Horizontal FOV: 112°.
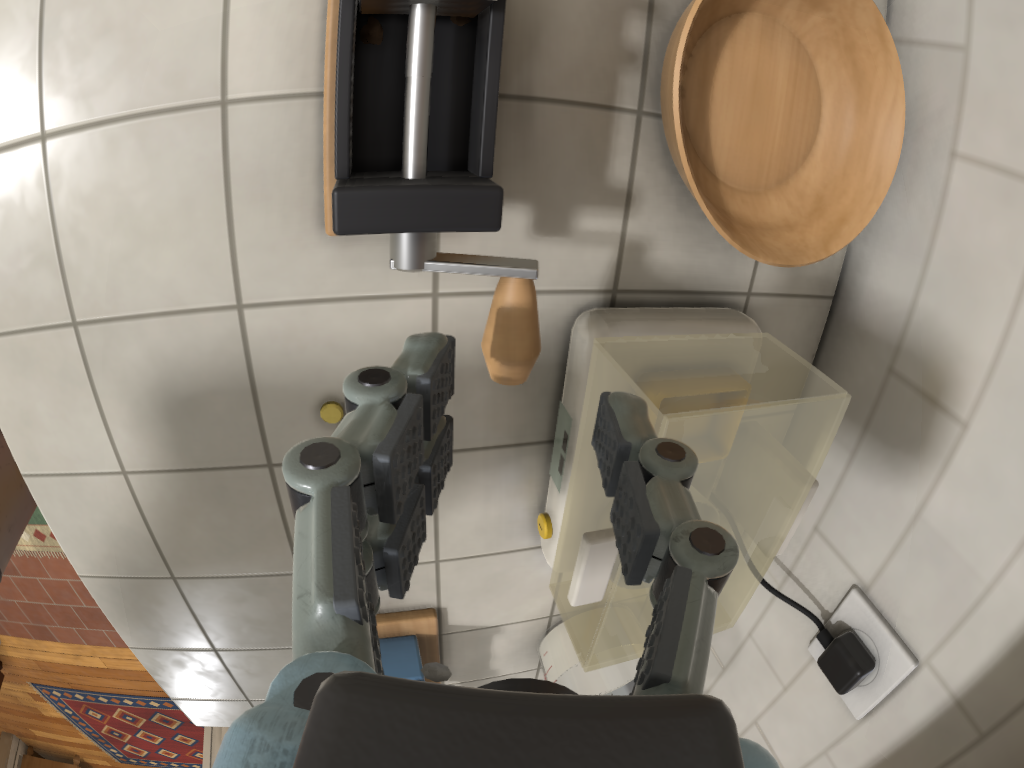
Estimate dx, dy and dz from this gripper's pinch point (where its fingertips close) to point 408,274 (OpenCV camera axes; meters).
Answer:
(-0.054, -0.066, 0.105)

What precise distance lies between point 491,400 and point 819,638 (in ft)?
1.028

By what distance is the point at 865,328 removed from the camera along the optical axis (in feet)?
1.027

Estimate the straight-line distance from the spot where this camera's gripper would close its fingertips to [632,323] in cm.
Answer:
13.9

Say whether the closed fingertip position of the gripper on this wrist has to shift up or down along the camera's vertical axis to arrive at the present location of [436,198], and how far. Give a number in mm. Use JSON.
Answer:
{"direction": "up", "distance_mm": 66}

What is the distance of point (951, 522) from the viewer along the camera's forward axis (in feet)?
0.795

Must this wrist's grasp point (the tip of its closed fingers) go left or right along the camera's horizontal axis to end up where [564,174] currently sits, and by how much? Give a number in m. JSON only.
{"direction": "right", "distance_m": 0.023}

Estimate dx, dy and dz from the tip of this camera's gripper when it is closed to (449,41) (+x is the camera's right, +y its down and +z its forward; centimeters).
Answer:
(-2.5, -13.1, 0.8)

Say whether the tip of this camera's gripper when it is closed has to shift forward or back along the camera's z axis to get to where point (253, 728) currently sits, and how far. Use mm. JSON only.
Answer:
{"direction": "back", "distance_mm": 102}

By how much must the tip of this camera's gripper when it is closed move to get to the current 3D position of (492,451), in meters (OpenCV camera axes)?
(-0.015, 0.030, 0.175)

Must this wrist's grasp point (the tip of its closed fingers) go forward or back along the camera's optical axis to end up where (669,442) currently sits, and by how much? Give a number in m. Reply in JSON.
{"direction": "back", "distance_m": 0.021}

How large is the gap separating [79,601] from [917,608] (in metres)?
2.328

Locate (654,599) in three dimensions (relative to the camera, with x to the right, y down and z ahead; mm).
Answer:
(31, 46, 103)

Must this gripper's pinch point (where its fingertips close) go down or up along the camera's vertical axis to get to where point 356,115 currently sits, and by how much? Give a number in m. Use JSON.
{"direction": "up", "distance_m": 0.105}

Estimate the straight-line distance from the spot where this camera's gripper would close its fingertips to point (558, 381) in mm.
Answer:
163

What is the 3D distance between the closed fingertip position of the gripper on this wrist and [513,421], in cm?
16.8

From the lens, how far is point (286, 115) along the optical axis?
7.71 inches

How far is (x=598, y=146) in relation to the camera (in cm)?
24.1

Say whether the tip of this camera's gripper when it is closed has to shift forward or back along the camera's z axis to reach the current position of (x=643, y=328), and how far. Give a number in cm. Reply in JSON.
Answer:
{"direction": "forward", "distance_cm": 11.7}

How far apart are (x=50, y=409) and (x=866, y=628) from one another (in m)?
0.567
